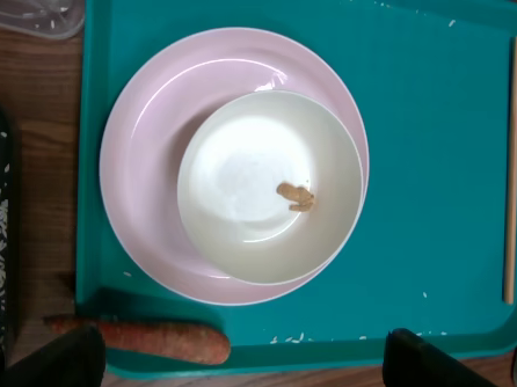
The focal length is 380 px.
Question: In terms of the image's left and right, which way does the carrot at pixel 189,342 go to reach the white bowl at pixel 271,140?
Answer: right

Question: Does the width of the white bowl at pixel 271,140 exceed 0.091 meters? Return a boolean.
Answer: true

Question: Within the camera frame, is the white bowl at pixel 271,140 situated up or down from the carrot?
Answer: up

